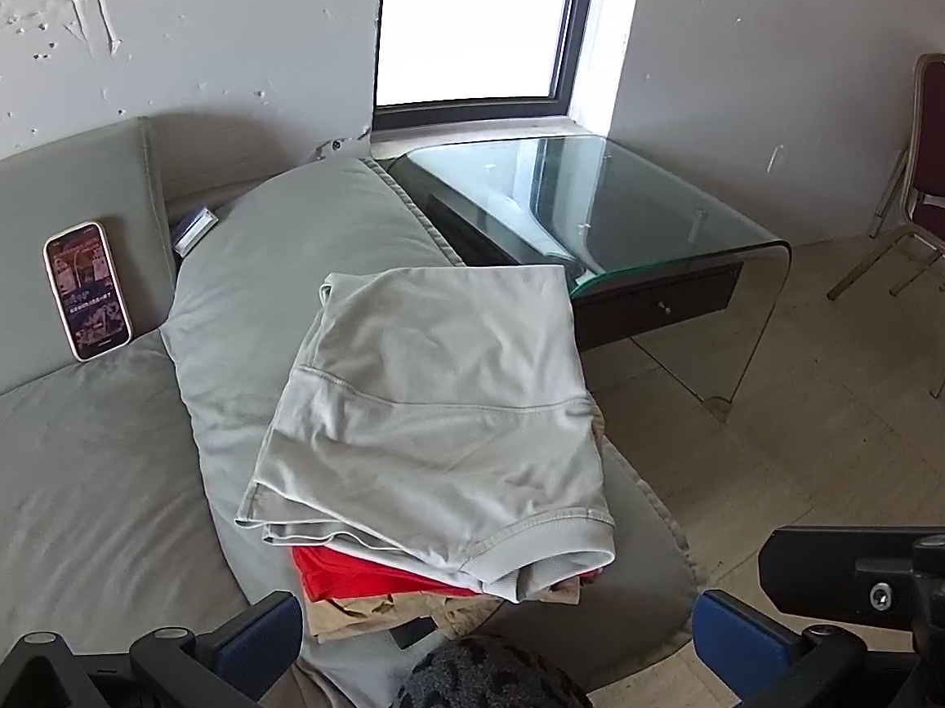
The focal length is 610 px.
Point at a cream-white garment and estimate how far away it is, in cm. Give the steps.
Location: (430, 442)
Edge pixels: (289, 375), (597, 448)
Apparent size = √((597 - 289)² + (448 - 375)²) = 317 px
Real size ≈ 20.9 cm
Distance from the camera = focal length · real size / apparent size = 610 · 20.9 / 317 = 40.2 cm
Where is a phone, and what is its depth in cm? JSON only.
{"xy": [80, 269], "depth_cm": 56.2}
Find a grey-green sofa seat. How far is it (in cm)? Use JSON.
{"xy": [21, 490], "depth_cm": 42.9}
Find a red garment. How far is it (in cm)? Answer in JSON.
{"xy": [330, 575], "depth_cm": 34.6}
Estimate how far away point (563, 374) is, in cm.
41.3
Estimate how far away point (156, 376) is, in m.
0.554
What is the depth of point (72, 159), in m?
0.526
